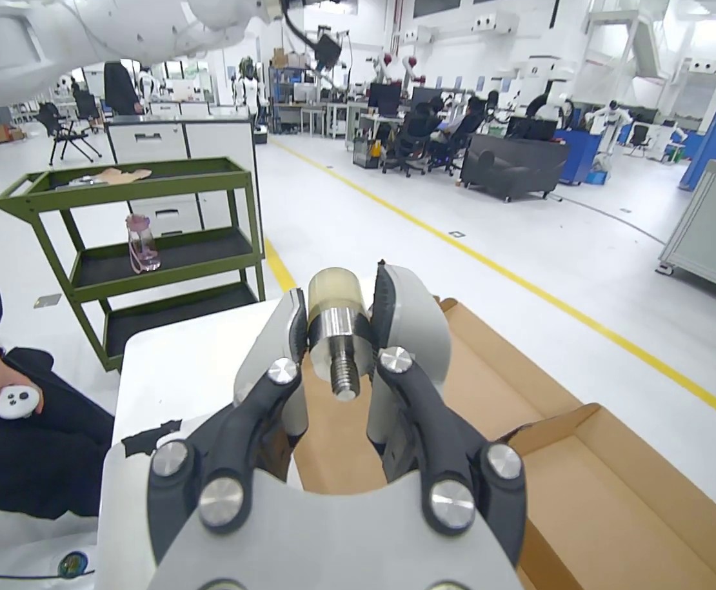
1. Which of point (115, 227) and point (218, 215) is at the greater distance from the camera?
point (115, 227)
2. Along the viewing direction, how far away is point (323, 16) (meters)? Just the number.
5.16
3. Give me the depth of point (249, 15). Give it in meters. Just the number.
0.42
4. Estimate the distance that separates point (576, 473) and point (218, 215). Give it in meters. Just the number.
1.96
